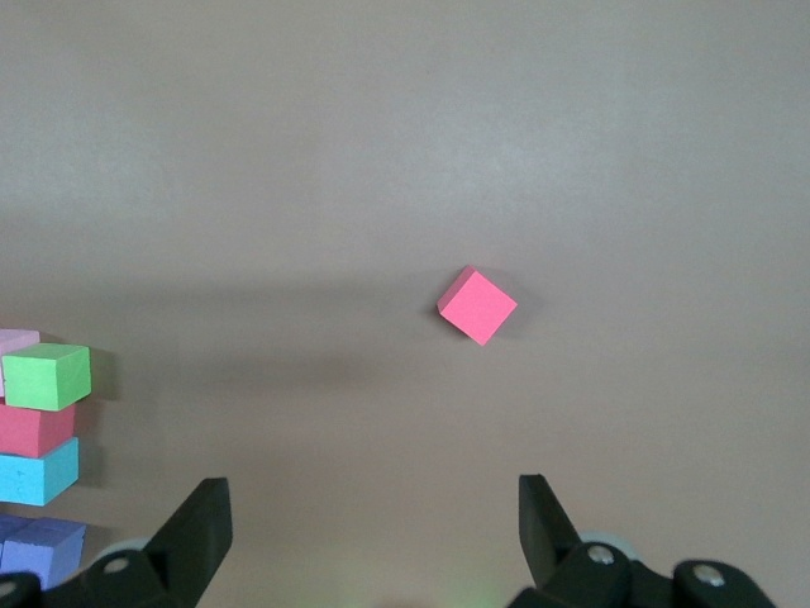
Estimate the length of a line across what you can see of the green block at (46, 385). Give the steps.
True span: about 8.0 cm
Edge pixels: (46, 343), (46, 409)
Span in the image = 409 - 343 = 66 px
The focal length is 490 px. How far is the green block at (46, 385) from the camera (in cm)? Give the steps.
Distance from the camera = focal length * true span / span in the image = 490 * 8.0 / 66 = 59.4 cm
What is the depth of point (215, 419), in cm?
61.5
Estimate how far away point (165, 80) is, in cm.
54.0
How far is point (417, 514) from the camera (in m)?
0.638
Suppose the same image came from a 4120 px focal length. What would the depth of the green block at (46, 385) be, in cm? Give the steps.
Distance from the camera = focal length * true span / span in the image = 4120 * 8.0 / 66 = 499.4 cm
